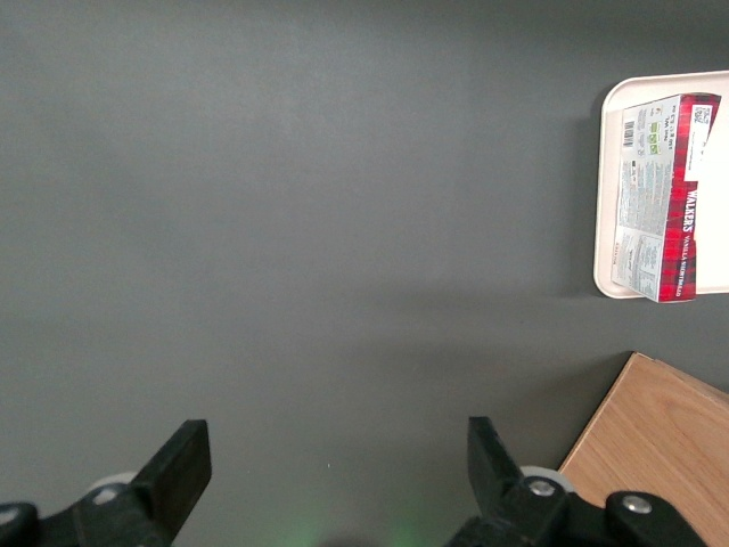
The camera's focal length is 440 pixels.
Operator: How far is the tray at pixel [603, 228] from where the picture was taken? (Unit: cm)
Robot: Estimated at 55.2 cm.
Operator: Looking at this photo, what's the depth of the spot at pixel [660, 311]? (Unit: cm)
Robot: The camera is 57.6 cm from the spot at pixel [660, 311].
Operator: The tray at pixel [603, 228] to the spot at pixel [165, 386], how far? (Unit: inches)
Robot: ~24.6 in
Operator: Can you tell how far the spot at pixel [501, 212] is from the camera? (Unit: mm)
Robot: It's about 554 mm away.
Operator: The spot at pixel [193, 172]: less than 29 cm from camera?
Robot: no
